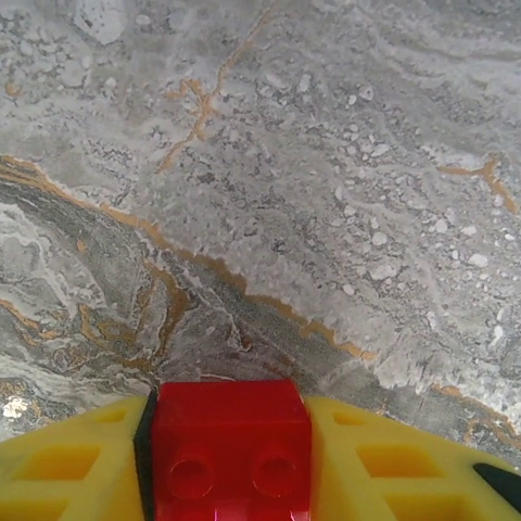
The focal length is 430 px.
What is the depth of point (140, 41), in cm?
8.9
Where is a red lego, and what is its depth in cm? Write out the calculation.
Position in the image: (230, 440)
Endpoints: (152, 450), (310, 450)
Size in pixels = 310 − 152 = 158 px
Actual size ≈ 3.1 cm
Depth = focal length × actual size ÷ size in pixels = 430 × 3.1 ÷ 158 = 8.4 cm
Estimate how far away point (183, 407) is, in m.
0.09
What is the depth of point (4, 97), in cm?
8.9
